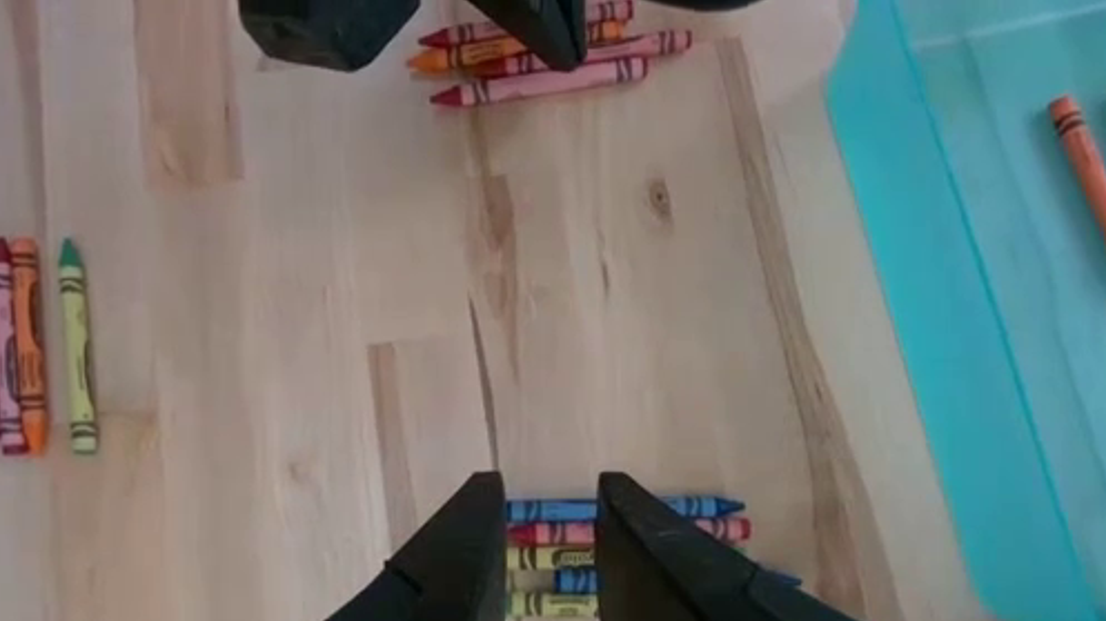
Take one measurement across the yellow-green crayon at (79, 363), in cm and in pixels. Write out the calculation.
True size: about 8.9 cm
Edges: (71, 241), (85, 452)
Apparent size = sqrt((85 - 71)^2 + (452 - 241)^2) = 211 px
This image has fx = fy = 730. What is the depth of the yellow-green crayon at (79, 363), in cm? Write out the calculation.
Depth = focal length * true size / apparent size = 730 * 8.9 / 211 = 30.8 cm
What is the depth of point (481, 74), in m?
0.308
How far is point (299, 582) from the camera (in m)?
0.279
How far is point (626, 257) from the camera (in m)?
0.295
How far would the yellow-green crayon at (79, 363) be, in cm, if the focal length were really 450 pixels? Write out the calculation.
Depth = focal length * true size / apparent size = 450 * 8.9 / 211 = 19.0 cm
